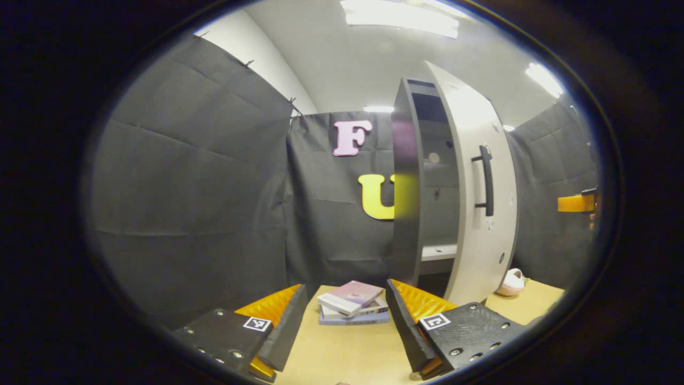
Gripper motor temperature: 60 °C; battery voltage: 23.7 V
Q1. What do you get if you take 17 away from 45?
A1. Taking 17 away from 45 leaves 28.

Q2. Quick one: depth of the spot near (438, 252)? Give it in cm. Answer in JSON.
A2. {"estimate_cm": 42.5}

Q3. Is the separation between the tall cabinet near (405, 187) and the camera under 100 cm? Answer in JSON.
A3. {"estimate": true}

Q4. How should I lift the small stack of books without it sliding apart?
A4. Support it from underneath, keeping it level

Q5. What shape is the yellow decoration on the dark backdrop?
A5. The letter U

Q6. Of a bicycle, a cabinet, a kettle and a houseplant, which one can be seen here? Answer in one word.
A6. Cabinet

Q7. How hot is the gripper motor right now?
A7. 60 °C

